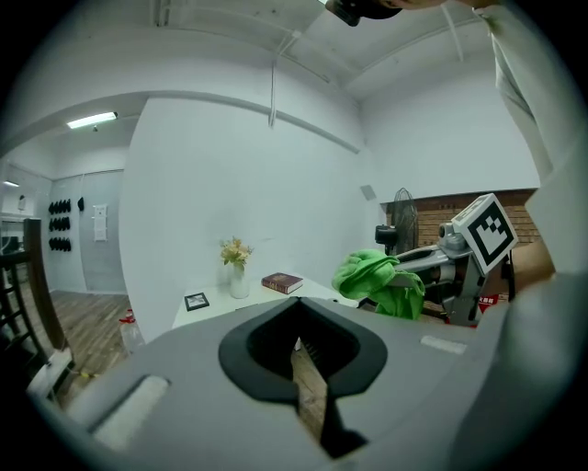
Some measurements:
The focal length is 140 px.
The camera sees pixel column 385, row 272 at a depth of 0.162 metres.
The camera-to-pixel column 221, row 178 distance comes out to 0.813 metres.
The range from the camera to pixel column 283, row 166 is 1.051 metres.
